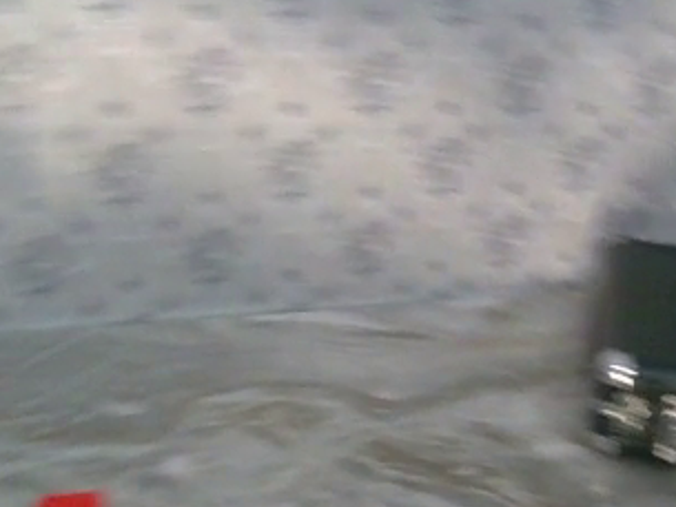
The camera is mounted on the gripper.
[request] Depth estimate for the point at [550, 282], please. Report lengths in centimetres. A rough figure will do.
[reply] About 71 centimeters
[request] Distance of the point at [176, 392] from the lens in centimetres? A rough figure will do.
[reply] About 56 centimeters
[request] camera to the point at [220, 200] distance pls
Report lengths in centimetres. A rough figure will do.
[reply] About 65 centimeters
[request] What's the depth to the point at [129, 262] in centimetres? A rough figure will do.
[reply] About 65 centimeters
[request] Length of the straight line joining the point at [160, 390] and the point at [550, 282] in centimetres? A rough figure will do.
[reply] About 33 centimeters
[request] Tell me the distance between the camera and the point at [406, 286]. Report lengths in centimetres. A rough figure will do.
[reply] About 70 centimeters
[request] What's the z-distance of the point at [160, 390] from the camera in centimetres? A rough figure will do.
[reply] About 56 centimeters
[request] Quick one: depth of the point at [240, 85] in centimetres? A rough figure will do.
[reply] About 62 centimeters
